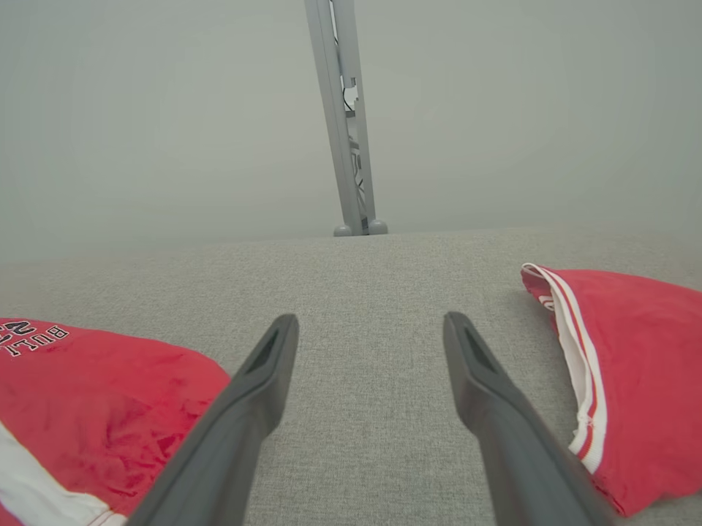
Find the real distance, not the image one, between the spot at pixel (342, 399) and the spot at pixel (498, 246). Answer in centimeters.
About 24.3 centimeters, straight-line.
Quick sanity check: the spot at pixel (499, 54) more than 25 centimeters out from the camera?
Yes.
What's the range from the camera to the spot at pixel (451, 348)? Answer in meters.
It's 0.097 meters away.
